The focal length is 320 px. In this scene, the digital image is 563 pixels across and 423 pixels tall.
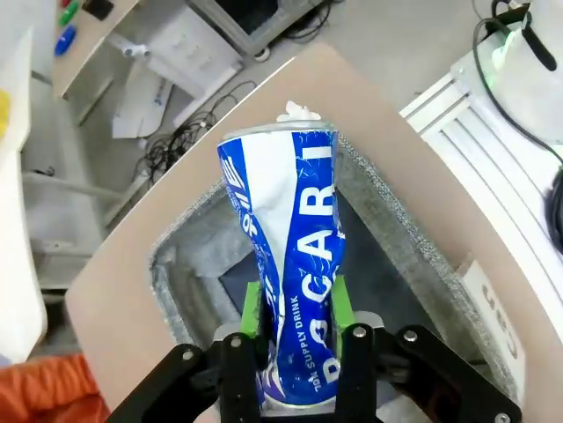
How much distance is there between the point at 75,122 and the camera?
208.1 centimetres

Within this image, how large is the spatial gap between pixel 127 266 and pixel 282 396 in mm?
366

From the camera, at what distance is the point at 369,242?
285 mm

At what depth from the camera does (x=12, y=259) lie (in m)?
0.622

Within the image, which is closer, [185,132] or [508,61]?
[508,61]

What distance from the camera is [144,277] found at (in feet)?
1.309

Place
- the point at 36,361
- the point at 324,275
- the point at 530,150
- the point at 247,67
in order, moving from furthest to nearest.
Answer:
the point at 247,67
the point at 36,361
the point at 530,150
the point at 324,275

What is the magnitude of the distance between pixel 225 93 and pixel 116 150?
33.08 inches

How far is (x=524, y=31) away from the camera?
222mm

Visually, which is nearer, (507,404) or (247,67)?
(507,404)

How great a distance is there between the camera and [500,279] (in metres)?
0.238

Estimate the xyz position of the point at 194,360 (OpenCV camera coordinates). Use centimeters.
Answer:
(-3.0, 4.9, 9.9)

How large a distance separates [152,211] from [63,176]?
180.2 cm

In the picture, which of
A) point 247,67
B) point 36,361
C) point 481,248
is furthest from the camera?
point 247,67

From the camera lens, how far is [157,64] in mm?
1226

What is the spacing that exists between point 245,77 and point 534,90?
1.432 m

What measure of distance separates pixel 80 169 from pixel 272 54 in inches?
58.70

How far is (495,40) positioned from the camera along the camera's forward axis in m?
0.348

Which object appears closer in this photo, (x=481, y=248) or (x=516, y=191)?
(x=481, y=248)

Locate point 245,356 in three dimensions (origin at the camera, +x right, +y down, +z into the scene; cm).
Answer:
(-1.2, 4.6, 9.9)

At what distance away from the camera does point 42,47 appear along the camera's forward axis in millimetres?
1841

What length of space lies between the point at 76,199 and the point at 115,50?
4.095ft

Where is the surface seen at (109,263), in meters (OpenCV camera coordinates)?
(-0.263, 0.072, 0.433)
